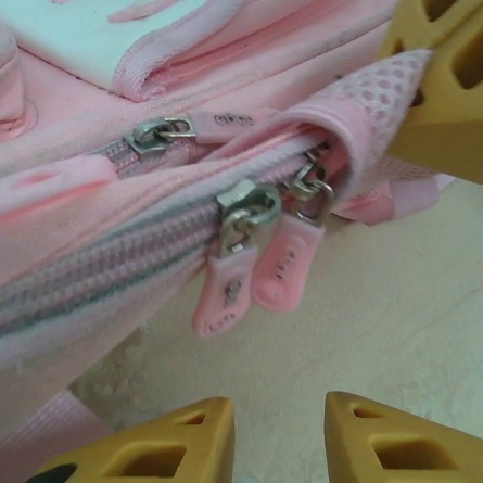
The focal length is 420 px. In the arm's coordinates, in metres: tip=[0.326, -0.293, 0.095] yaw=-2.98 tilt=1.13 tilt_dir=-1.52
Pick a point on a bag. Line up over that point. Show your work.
Bag: at (67, 228)
Where the gripper would land: (228, 480)
Gap right in the image ≈ -0.042 m
Gap up in the image ≈ 0.015 m
Image right, in the arm's axes = (cos(yaw), sin(yaw)) = (cos(-2.98), sin(-2.98)) = (-0.987, -0.161)
Image up, in the arm's axes = (-sin(yaw), cos(yaw)) = (0.161, -0.987)
Move = gap right × image right + gap up × image up = -0.042 × (-0.987, -0.161) + 0.015 × (0.161, -0.987) = (0.044, -0.008) m
Target = tip + move = (0.326, -0.293) + (0.044, -0.008) = (0.370, -0.301) m
Distance to move = √(0.044² + (-0.008)²) = 0.045 m
Lined up before the move (within 0.02 m)? 0.045 ≥ 0.02, so no
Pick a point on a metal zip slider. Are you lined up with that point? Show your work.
Metal zip slider: at (251, 206)
Where the gripper would land: (228, 480)
Gap right in the image ≈ -0.014 m, after correcting for the viewing angle (in raw pixels, the point is right of the landing spot)
Gap up in the image ≈ 0.022 m
Image right, in the arm's axes = (cos(yaw), sin(yaw)) = (cos(-2.98), sin(-2.98)) = (-0.987, -0.161)
Image up, in the arm's axes = (-sin(yaw), cos(yaw)) = (0.161, -0.987)
Move = gap right × image right + gap up × image up = -0.014 × (-0.987, -0.161) + 0.022 × (0.161, -0.987) = (0.017, -0.019) m
Target = tip + move = (0.326, -0.293) + (0.017, -0.019) = (0.343, -0.312) m
Distance to move = √(0.017² + (-0.019)²) = 0.025 m
Lined up (within 0.02 m)? 0.025 ≥ 0.02, so no
